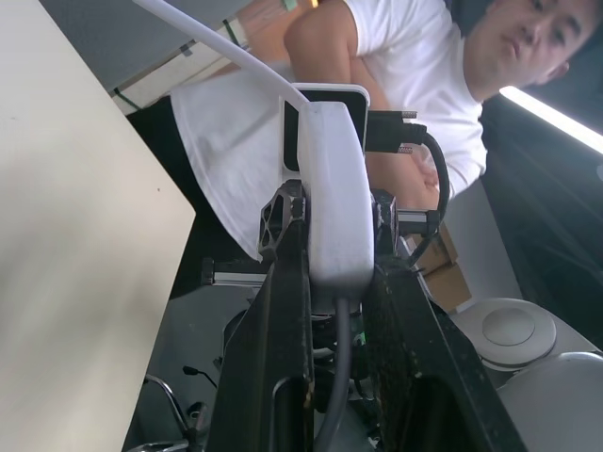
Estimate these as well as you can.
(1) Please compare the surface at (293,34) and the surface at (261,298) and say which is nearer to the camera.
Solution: The surface at (261,298)
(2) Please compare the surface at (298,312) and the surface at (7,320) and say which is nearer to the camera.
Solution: The surface at (298,312)
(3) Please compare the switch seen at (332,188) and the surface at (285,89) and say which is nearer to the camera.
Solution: The switch seen at (332,188)
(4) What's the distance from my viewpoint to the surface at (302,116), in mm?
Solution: 99 millimetres
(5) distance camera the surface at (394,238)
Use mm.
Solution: 92 millimetres
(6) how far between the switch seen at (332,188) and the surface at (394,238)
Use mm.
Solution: 21 millimetres
